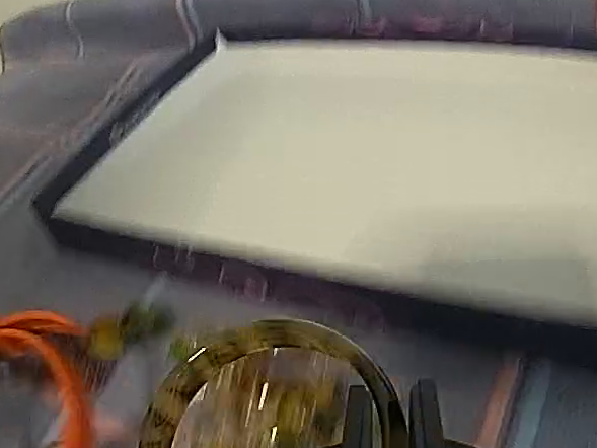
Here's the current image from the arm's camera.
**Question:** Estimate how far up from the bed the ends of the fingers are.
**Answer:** 6.4 centimeters

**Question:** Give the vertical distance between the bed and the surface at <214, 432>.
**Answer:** 6.4 centimeters

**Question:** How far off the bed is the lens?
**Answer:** 18.0 centimeters

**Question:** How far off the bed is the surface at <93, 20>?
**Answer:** 1.6 centimeters

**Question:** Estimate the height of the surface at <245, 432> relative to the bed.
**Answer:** 6.3 centimeters

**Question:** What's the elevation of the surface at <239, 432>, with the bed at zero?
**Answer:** 6.3 centimeters

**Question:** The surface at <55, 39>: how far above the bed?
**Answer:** 0.0 centimeters

